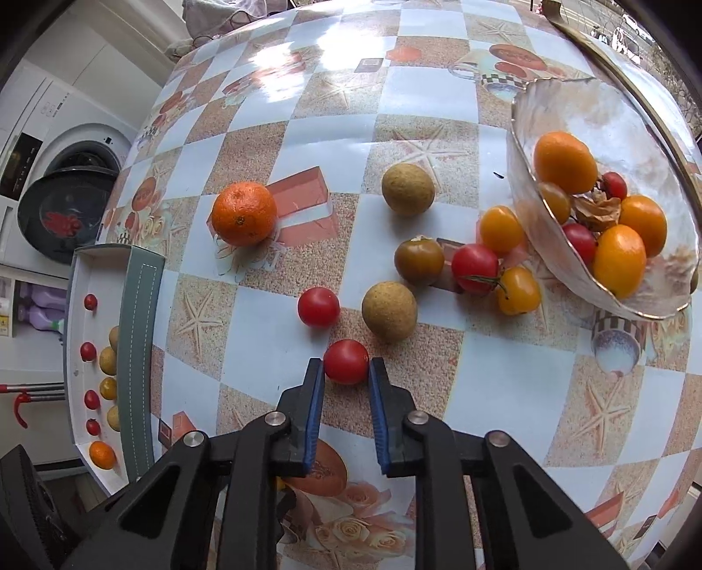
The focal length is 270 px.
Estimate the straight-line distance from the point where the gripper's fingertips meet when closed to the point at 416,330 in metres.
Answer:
0.040

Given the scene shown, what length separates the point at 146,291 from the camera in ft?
0.576

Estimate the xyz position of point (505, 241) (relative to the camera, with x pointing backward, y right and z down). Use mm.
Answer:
(-104, 72, -26)

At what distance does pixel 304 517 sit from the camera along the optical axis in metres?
0.129

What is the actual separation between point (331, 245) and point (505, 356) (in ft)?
0.351

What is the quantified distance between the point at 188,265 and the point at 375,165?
0.492 ft

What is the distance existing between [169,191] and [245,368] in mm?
186

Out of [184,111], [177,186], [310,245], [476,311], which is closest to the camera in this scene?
[476,311]

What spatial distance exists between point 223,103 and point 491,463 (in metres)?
0.327

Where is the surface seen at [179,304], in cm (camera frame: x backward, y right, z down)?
(-17.7, -12.4, 0.4)

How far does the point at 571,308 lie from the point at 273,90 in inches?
10.77

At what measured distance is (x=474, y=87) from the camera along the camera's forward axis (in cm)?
12.9

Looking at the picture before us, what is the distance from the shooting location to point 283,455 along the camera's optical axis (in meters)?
0.067

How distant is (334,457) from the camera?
130 mm

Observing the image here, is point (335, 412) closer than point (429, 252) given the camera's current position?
No

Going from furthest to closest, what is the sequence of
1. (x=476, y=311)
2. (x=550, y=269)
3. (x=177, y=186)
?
(x=177, y=186) → (x=476, y=311) → (x=550, y=269)

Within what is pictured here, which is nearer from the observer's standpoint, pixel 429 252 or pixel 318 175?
pixel 429 252

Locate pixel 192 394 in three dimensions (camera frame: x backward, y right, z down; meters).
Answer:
(-0.163, -0.109, 0.068)

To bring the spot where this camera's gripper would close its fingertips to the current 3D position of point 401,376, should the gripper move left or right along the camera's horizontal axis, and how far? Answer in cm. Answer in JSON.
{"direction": "right", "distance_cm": 2.6}

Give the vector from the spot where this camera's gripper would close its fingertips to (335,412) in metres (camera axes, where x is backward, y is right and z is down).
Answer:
(-0.004, -0.006, 0.022)

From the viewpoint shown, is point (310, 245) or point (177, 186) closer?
point (310, 245)

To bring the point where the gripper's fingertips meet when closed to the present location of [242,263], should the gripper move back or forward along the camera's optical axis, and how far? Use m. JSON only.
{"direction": "forward", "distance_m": 0.032}

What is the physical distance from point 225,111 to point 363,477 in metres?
0.313

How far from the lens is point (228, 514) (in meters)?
0.041

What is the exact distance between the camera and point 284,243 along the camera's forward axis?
154 mm

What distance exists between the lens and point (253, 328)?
153mm

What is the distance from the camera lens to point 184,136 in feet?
0.693
